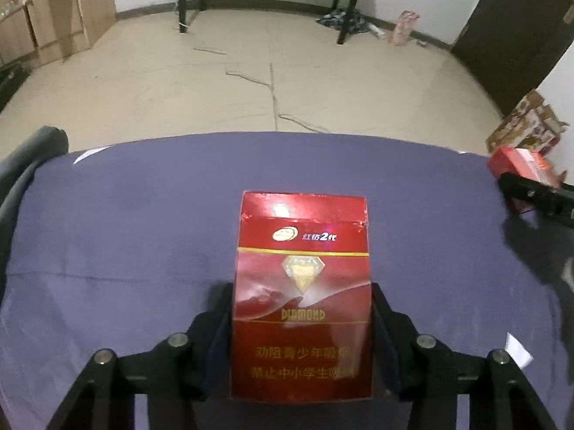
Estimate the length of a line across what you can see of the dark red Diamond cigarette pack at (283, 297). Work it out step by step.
True size ≈ 5.3 cm
Edge pixels: (234, 296), (370, 300)
Size in the image = sqrt((370 - 234)^2 + (300 - 296)^2) = 136 px
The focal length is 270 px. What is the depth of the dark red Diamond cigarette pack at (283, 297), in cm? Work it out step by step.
Distance from the camera = focal length * true size / size in the image = 270 * 5.3 / 136 = 10.5 cm
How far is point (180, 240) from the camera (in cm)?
12.9
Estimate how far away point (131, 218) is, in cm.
12.7
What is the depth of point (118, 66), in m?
0.85
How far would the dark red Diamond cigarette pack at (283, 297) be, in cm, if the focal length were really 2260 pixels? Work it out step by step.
Distance from the camera = focal length * true size / size in the image = 2260 * 5.3 / 136 = 88.1 cm
